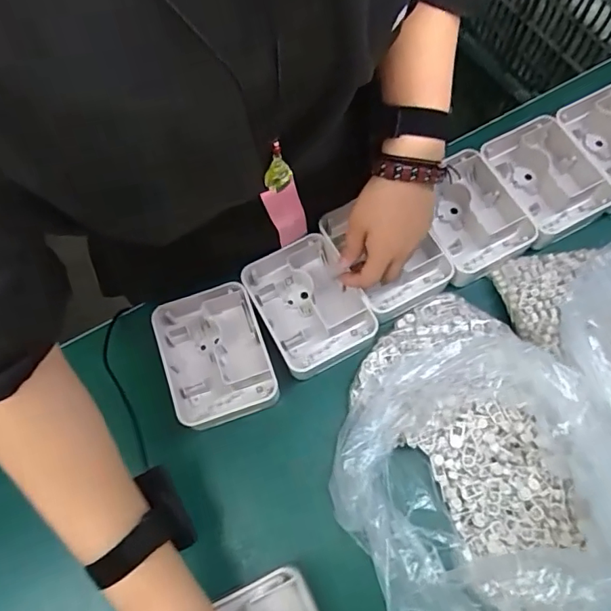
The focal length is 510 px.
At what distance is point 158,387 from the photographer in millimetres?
534

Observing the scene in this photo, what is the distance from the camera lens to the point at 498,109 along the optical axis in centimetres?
109.5

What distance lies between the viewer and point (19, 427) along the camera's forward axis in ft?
1.163

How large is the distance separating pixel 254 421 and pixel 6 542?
0.263 m

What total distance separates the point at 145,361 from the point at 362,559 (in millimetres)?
291

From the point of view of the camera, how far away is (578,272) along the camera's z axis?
0.514m

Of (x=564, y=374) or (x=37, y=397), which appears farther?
(x=564, y=374)

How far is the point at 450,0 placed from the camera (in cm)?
37.5

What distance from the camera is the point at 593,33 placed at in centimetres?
86.8

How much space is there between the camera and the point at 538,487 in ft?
1.499

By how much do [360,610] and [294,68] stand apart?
44.1 cm

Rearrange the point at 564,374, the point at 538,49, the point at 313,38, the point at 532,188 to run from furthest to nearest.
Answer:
the point at 538,49 → the point at 532,188 → the point at 564,374 → the point at 313,38

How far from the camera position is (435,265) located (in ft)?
1.791

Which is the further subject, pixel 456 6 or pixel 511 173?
pixel 511 173

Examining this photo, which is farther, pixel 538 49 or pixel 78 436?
pixel 538 49

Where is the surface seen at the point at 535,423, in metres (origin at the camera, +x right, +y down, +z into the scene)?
(0.209, 0.108, 0.462)

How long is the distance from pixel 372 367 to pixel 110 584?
289 millimetres

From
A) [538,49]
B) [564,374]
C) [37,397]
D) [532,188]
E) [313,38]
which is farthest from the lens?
[538,49]

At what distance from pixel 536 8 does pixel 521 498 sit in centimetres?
87.9

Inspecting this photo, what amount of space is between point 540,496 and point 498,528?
4.8cm

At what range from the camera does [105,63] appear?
217 mm

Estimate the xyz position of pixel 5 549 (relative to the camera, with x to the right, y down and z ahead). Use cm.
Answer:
(-29.0, 23.5, 48.6)

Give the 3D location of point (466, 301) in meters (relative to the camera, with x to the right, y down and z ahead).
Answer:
(0.169, -0.004, 0.539)
